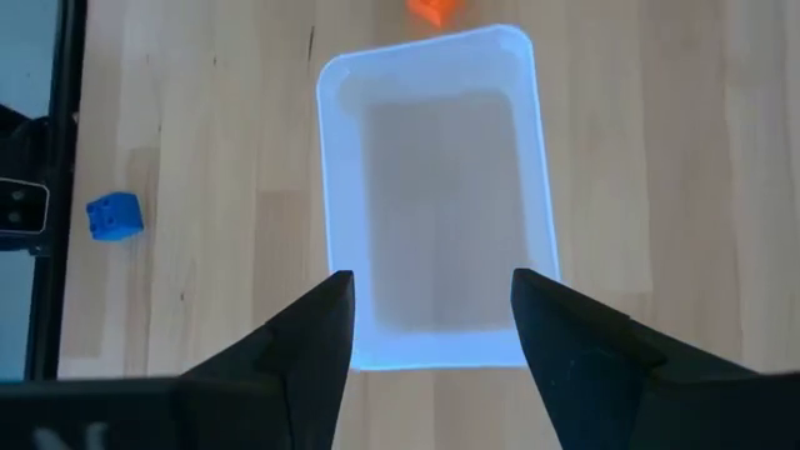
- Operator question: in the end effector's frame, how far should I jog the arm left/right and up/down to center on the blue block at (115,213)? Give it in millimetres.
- left: 242 millimetres, then down: 50 millimetres
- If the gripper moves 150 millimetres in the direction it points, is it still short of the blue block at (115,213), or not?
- yes
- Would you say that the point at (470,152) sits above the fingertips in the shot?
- yes
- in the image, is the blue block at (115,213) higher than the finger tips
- yes
